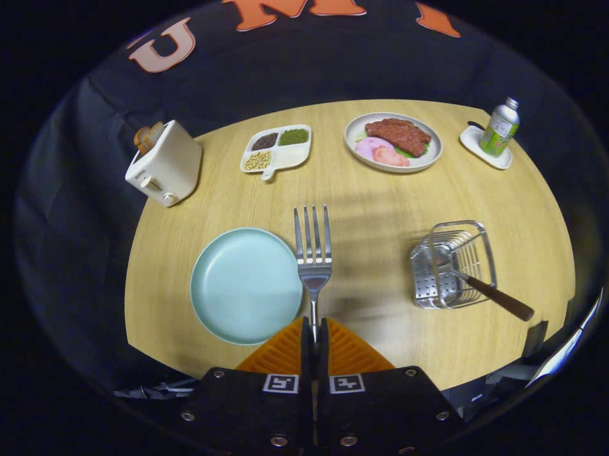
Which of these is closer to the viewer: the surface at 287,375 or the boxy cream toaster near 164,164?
The surface at 287,375.

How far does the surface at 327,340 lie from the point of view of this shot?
Around 0.10 metres.

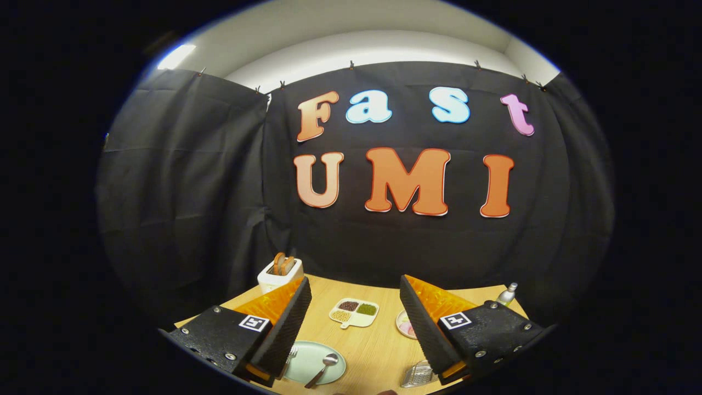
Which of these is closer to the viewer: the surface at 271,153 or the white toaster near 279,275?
The white toaster near 279,275.

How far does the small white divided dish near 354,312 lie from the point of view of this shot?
Around 0.55 metres.

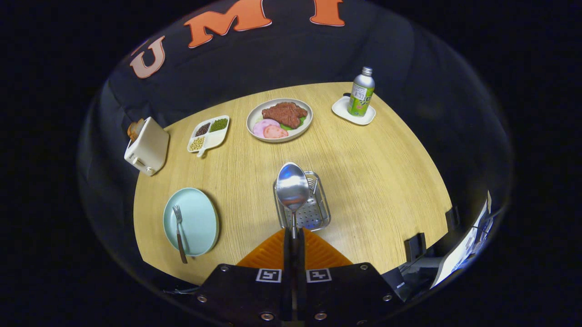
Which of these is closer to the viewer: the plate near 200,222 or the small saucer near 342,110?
The plate.

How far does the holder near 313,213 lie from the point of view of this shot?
Around 0.30 metres.

